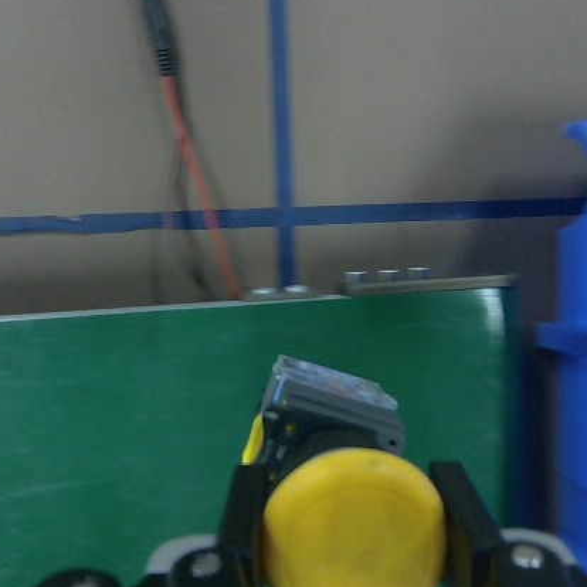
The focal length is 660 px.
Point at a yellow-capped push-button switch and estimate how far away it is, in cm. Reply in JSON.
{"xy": [353, 522], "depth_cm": 13.1}
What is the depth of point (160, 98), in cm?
34.0
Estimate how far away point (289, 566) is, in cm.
13.0
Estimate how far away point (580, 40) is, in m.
0.371
